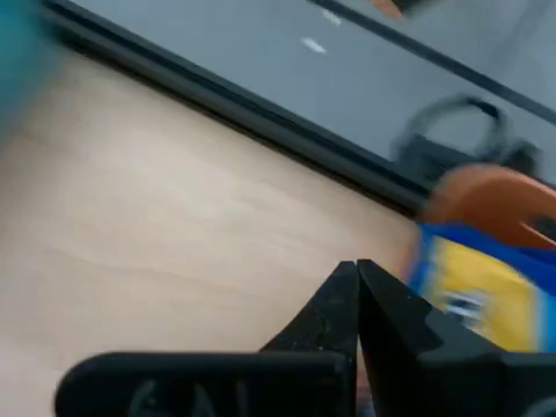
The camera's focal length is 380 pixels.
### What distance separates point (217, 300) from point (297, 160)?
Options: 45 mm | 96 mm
96 mm

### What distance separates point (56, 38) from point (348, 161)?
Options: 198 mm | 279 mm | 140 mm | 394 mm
198 mm

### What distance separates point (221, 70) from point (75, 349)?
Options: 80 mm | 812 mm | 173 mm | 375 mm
173 mm

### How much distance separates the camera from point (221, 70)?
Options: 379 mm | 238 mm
238 mm

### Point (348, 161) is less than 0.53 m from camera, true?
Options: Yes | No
Yes

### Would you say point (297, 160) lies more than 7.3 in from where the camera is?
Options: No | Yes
Yes

